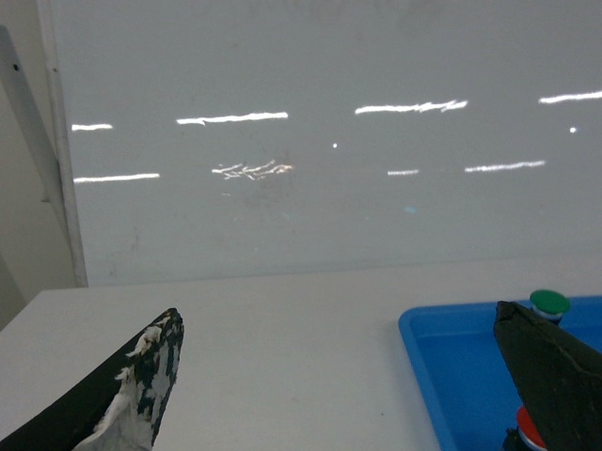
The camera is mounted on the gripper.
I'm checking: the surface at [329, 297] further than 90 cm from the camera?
no

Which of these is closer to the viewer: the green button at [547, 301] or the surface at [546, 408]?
the surface at [546, 408]

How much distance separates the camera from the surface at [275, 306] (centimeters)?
around 54.8 cm

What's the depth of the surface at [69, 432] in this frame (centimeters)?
around 6.2 cm

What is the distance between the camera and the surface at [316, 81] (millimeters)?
around 584 mm

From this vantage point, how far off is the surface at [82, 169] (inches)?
around 23.7 in

